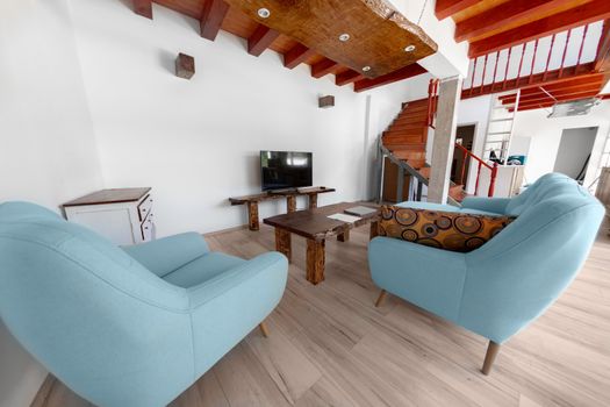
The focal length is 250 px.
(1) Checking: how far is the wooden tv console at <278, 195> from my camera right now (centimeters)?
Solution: Approx. 276.7 centimeters.
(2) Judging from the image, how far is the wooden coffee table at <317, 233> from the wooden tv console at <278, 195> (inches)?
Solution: Approx. 50.2 inches.
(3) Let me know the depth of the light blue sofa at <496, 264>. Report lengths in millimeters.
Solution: Approx. 1037 millimeters.
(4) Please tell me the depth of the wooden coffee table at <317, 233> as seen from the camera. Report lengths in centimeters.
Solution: Approx. 157.5 centimeters.
